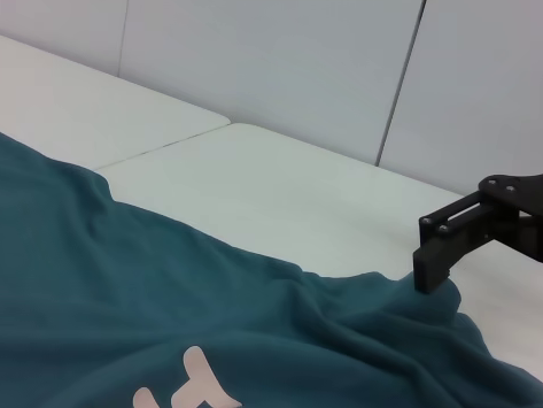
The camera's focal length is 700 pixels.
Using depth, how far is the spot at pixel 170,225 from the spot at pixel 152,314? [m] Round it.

0.13 metres

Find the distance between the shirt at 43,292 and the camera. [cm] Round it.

42 centimetres

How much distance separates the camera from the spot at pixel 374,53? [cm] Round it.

82 centimetres

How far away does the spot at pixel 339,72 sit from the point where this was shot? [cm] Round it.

84 centimetres

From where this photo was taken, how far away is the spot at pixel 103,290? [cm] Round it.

44 centimetres

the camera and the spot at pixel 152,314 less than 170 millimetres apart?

Nope

